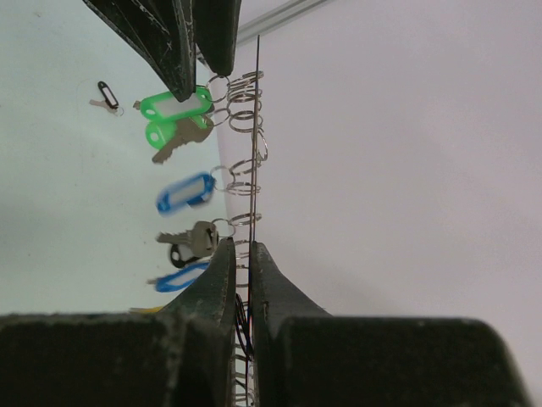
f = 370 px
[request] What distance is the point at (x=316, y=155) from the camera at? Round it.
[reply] The depth is 79 cm.
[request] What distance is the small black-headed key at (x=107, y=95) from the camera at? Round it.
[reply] The depth is 58 cm.
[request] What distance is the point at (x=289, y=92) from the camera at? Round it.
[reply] The depth is 84 cm.
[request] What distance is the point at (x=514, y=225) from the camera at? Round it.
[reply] The depth is 63 cm.
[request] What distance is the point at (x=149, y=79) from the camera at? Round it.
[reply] The depth is 70 cm.
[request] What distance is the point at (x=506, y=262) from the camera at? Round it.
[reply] The depth is 62 cm.
